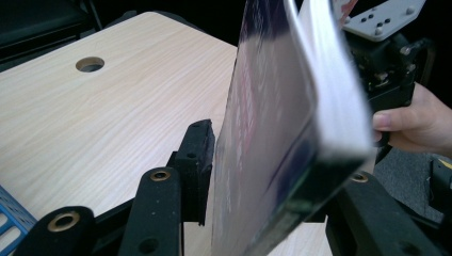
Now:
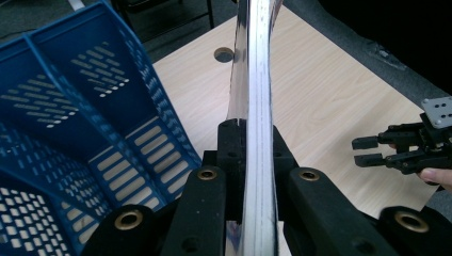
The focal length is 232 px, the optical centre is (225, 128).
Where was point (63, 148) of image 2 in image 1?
out of view
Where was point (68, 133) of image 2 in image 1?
out of view
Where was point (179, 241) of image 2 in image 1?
on the gripper
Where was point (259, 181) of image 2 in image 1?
moved
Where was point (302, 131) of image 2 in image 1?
hidden
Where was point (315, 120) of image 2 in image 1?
[216, 116]
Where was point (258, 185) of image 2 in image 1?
moved
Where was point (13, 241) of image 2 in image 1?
out of view
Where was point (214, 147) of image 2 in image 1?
[67, 179]
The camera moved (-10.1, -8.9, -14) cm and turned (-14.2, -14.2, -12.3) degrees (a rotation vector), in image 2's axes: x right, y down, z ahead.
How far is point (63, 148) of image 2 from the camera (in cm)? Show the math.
In image 1: out of view, so can't triangulate
Depth ≈ 38.5 cm
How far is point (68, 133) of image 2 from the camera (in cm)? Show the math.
In image 1: out of view, so can't triangulate
Depth ≈ 36.7 cm
